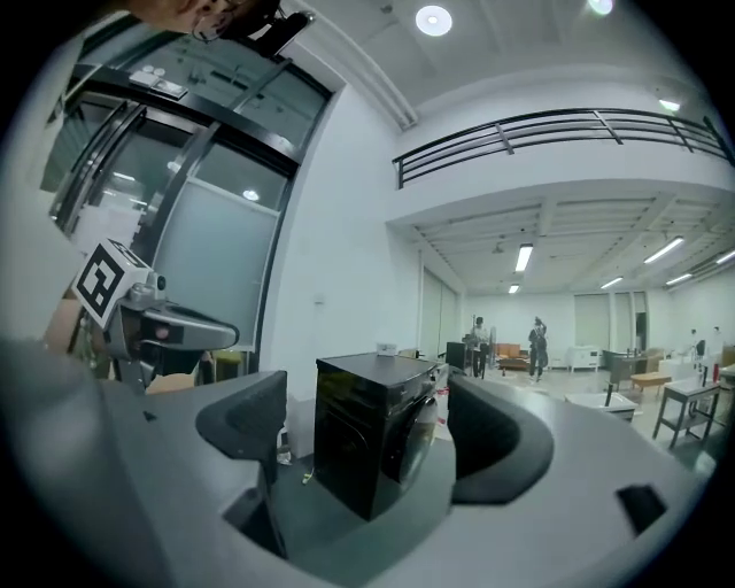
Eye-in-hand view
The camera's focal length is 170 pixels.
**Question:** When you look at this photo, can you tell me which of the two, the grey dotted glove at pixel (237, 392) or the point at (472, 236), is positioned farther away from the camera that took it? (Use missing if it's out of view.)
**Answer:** missing

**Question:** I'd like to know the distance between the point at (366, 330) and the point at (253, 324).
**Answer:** 3.7 feet

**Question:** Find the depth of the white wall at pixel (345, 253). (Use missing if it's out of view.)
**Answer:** 5.5 feet

